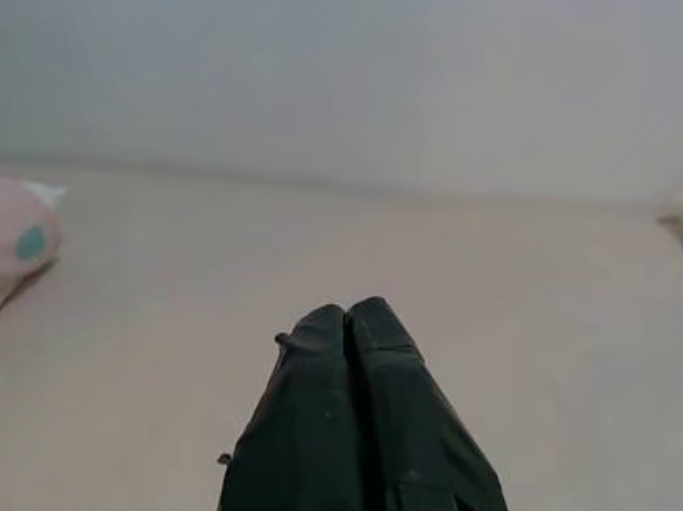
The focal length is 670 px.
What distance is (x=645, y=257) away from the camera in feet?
2.846

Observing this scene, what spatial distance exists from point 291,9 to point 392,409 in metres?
0.867

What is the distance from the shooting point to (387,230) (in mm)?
878

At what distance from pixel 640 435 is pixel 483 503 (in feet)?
2.013

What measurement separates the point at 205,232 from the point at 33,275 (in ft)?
0.709

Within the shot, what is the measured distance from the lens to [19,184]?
2.365ft

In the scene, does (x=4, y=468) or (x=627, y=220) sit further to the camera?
(x=627, y=220)

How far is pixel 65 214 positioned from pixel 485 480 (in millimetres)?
896

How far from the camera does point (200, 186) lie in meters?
0.957

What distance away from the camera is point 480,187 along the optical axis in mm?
967

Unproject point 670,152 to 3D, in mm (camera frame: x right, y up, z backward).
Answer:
(431, 136, -928)

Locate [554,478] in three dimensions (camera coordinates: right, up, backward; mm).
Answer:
(173, -182, -568)

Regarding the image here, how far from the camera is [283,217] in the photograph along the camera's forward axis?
892mm

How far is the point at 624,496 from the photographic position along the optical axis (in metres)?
0.559

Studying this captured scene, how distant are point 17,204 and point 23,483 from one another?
316 mm

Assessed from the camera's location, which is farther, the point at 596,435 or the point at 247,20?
the point at 247,20

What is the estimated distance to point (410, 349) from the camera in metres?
0.091

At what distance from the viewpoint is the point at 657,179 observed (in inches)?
37.25

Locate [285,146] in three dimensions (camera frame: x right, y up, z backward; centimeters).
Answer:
(-8.3, 15.8, -96.2)

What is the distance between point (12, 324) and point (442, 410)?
712 mm
